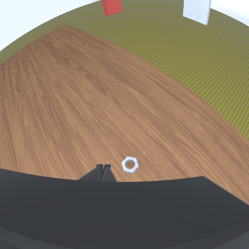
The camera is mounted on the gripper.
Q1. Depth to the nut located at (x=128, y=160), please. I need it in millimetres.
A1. approx. 180 millimetres

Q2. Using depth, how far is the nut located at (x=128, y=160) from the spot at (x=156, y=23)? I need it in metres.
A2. approx. 2.384 metres

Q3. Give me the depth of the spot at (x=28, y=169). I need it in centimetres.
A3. approx. 18.8 centimetres

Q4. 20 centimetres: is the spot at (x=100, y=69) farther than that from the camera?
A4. yep

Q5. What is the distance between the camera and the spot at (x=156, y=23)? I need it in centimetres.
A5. approx. 185.3 centimetres

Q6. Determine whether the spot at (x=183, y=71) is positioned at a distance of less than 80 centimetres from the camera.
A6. nope

